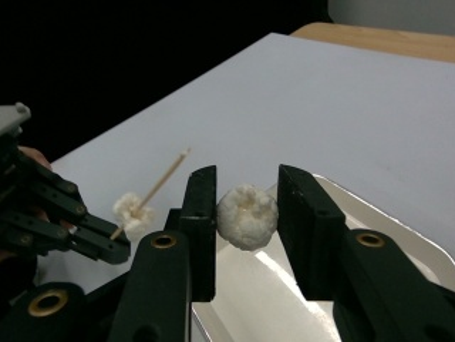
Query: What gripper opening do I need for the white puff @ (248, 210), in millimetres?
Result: 17 mm
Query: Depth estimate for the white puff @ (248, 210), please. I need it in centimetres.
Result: 8.6 cm
